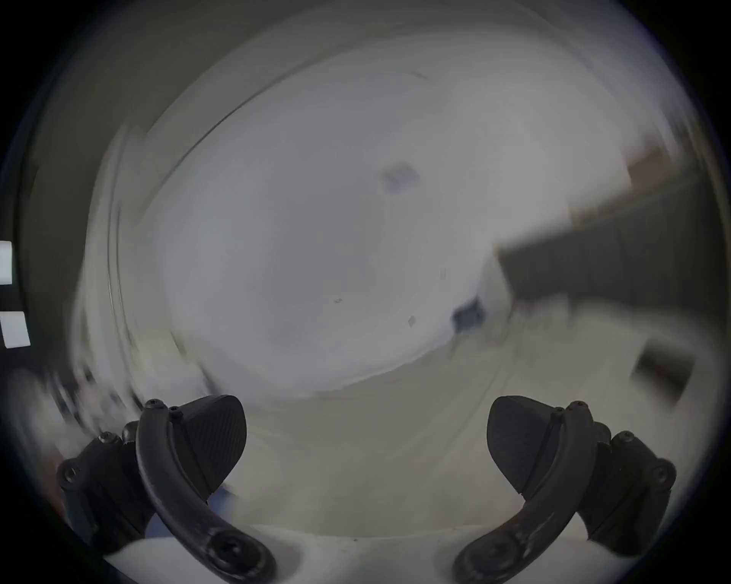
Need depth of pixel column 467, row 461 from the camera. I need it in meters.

0.31 m

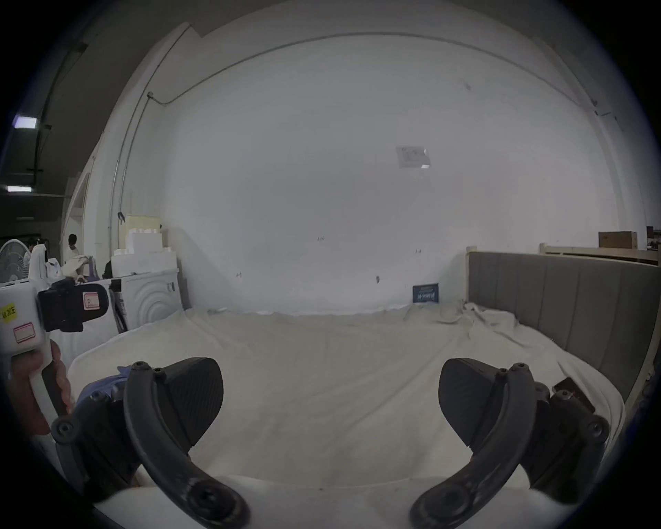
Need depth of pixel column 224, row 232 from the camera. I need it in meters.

1.33 m

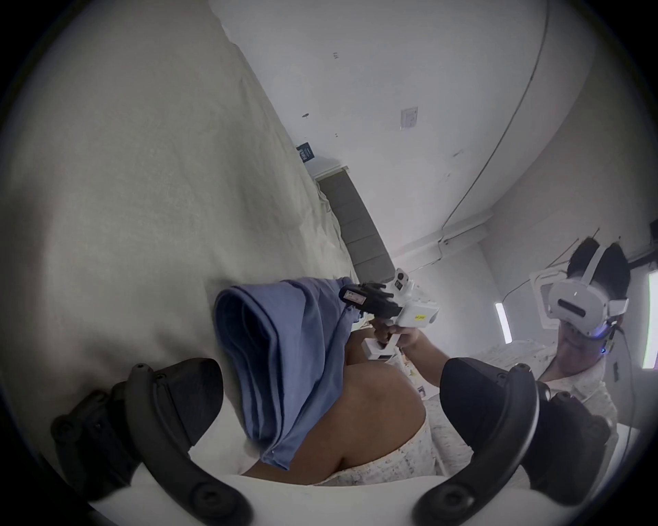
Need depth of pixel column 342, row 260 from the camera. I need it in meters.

1.06 m

